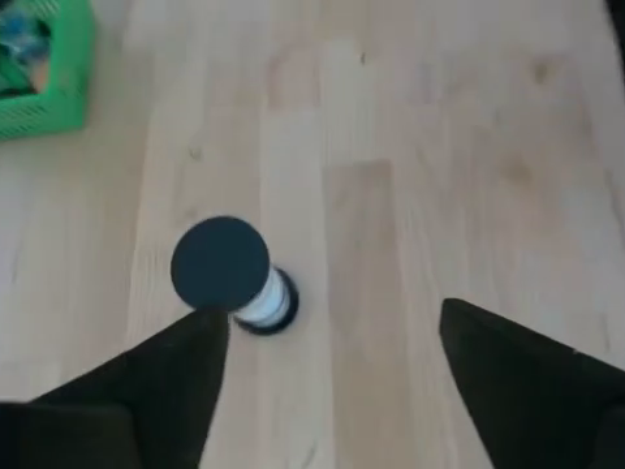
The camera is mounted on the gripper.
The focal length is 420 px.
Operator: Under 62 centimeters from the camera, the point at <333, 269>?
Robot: Yes
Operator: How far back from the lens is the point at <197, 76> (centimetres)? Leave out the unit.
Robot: 33.5
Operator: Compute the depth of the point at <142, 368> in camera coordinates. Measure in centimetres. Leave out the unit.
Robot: 6.7
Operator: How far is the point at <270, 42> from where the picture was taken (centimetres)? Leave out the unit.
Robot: 33.8
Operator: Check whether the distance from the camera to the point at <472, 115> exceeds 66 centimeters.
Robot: No
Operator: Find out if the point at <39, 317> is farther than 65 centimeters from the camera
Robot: No
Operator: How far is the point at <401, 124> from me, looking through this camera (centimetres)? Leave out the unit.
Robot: 30.3
